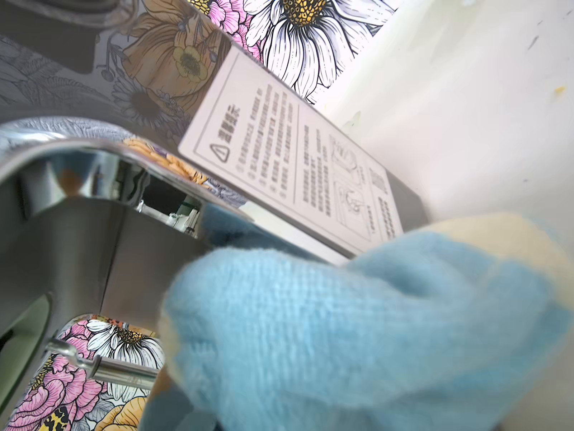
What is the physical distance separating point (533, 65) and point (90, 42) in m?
0.253

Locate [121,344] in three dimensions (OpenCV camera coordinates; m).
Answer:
(-0.428, 0.309, 0.569)

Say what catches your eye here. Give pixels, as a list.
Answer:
- blue cloth (354, 335)

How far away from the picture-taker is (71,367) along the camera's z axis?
50.2 cm

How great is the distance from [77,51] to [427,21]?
1.178 feet

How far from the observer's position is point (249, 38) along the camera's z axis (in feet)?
1.565

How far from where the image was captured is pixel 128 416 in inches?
20.74

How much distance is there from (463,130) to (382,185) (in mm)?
93

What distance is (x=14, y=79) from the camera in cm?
7.0

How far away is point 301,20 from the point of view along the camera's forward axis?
447mm

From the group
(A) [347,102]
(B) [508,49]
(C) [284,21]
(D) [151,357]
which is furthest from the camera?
(D) [151,357]

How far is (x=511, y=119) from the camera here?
0.173 metres

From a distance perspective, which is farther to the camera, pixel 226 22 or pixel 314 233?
pixel 226 22

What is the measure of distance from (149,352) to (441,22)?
2.664 ft

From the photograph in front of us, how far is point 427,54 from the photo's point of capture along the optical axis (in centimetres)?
27.8

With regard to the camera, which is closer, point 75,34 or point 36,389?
point 75,34

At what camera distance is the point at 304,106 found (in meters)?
0.143

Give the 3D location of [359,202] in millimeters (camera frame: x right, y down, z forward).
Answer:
(37, -6, 130)
